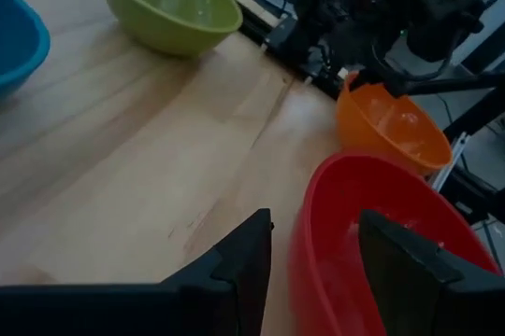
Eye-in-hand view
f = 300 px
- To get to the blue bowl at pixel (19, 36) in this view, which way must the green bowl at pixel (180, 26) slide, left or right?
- Left.
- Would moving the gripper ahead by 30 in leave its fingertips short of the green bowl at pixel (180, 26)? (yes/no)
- No.
